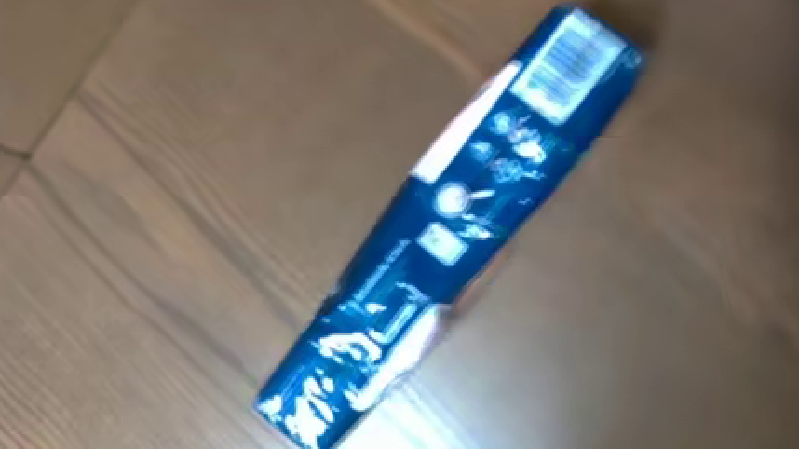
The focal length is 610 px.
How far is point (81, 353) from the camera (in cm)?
46.1
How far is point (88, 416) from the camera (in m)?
0.46
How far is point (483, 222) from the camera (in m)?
0.31
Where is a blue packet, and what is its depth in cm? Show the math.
Pixel: (503, 153)
Opposite edges: (283, 430), (605, 27)
Apparent size = √((605 - 283)² + (430 - 27)²) = 516 px
Actual size ≈ 26.1 cm
Distance = focal length × actual size / apparent size = 610 × 26.1 / 516 = 30.9 cm
